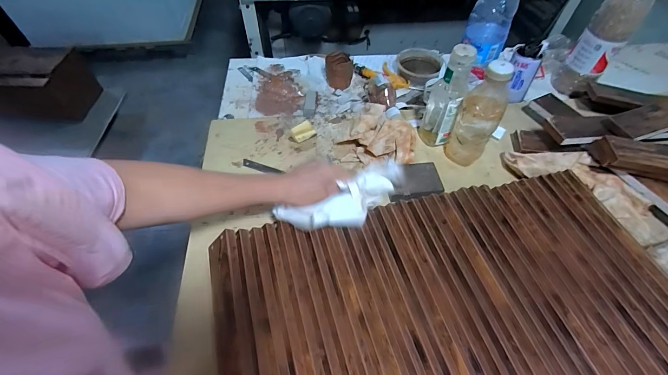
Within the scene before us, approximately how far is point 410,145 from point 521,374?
1.302 ft

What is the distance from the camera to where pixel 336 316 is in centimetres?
41.9

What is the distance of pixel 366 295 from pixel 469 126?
36.8cm

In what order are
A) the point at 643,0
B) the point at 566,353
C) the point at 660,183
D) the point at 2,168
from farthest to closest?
the point at 643,0, the point at 660,183, the point at 566,353, the point at 2,168

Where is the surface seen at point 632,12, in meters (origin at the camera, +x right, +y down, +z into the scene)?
(0.610, -0.359, 0.642)

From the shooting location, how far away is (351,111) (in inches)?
29.46

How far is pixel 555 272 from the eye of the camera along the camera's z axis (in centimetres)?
45.6

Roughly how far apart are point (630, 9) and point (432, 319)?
750 mm

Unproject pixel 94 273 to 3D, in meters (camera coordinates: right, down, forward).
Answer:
(-0.232, 0.083, 0.304)

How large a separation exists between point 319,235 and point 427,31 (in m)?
1.612

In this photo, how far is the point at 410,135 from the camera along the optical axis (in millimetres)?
614

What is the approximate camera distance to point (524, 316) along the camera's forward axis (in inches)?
16.53

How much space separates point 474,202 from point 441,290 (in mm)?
170

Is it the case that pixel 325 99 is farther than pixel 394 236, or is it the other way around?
pixel 325 99

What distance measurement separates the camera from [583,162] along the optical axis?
1.989 ft

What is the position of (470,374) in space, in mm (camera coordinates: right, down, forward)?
(166, 228, 381)

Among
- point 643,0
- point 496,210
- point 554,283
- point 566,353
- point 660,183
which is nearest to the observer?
point 566,353

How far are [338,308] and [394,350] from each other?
87 mm

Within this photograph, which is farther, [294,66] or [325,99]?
[294,66]

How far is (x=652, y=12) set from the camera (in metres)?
0.896

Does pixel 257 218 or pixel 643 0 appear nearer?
pixel 257 218

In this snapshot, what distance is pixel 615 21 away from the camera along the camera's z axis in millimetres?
658

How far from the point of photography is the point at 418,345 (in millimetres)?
398
